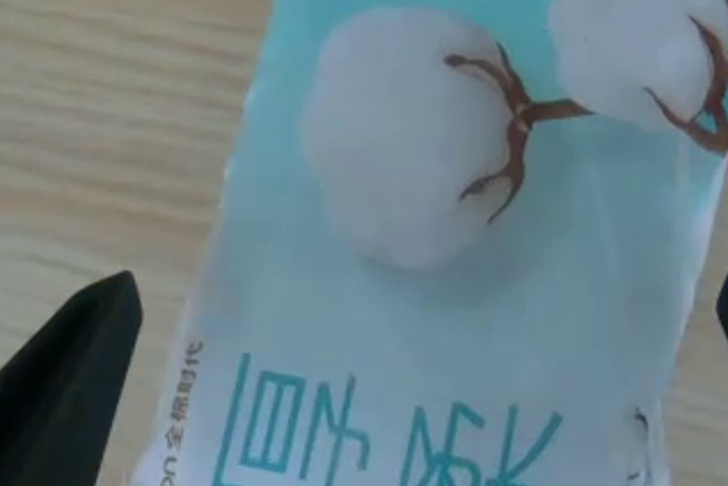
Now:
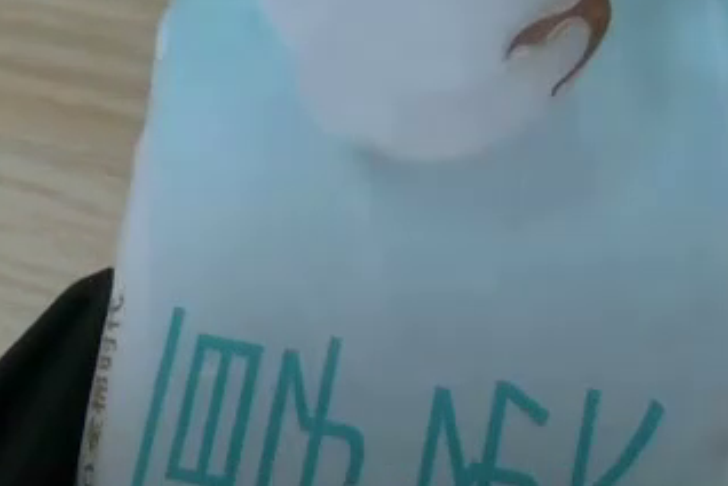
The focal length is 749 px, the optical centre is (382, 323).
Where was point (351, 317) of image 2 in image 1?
[360, 367]
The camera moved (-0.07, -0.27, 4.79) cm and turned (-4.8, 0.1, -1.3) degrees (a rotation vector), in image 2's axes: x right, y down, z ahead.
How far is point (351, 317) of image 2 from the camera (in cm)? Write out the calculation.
Match in image 1: (360, 367)
Lens distortion: small
Corrected for the turn = (360, 367) rotated by (4.8, -0.1, 1.3) degrees = (358, 304)
Shift in y = 304 - 317 = -13 px
Pixels from centre = 304 - 323 = -19 px
Depth = (focal length * move down - pixels from centre * move ahead) / shift = (749 * (-0.27) - (-19) * 4.79) / (-13) = (-202.23 - (-91.01)) / (-13) = -111.22 / (-13) = 8.6 cm
